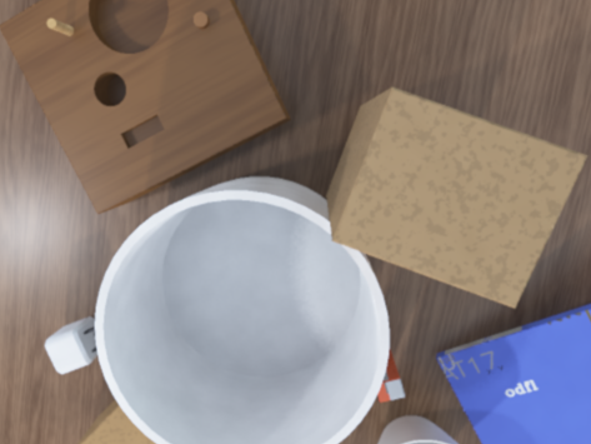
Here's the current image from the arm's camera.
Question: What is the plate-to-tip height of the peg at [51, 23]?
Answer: 0.022m

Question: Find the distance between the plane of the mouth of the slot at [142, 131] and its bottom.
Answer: 0.006m

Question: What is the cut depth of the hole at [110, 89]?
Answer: 0.021m

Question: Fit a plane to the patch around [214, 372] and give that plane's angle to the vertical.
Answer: 3°

